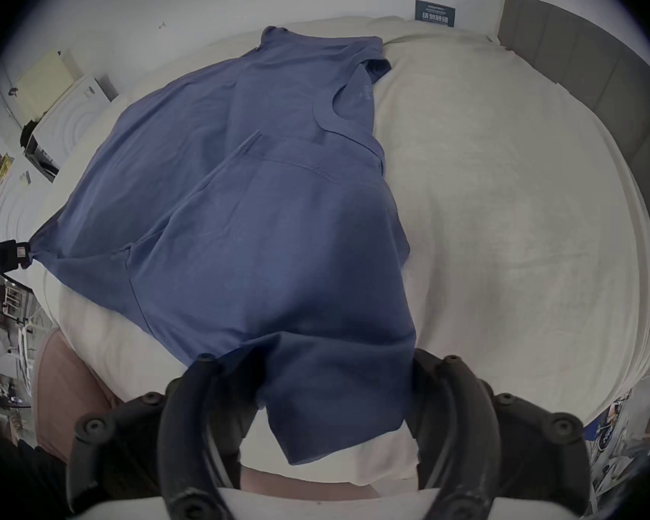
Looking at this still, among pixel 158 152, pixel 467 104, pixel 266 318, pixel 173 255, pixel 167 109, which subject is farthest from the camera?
pixel 167 109

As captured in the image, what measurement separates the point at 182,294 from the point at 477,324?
0.190m

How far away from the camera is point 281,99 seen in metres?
0.182

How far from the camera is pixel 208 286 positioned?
0.127 meters

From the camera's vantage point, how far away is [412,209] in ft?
0.424

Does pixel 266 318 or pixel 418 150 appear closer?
pixel 266 318

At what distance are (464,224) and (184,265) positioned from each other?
19.4 cm

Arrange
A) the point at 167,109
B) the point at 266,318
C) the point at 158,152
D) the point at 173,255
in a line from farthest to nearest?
the point at 167,109 > the point at 158,152 > the point at 173,255 > the point at 266,318

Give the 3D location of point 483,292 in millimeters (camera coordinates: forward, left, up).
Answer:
(107, -96, -20)

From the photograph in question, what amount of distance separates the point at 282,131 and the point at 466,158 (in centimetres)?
15.6

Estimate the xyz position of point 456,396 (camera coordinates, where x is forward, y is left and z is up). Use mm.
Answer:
(57, -46, -48)

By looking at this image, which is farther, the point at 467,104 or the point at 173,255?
the point at 467,104

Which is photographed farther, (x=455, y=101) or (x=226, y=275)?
(x=455, y=101)

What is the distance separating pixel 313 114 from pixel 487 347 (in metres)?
0.224

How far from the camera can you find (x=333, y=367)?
9.3 centimetres

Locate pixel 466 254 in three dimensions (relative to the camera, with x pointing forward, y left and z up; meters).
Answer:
(0.116, -0.088, 0.003)

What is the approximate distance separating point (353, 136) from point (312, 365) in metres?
0.161

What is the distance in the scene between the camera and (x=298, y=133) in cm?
16.0

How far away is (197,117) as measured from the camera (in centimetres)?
20.2

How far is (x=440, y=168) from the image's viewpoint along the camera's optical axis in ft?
0.451

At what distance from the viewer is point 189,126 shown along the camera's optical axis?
19.7cm

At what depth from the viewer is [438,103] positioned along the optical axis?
0.536 feet

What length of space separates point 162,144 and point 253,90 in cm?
13.1
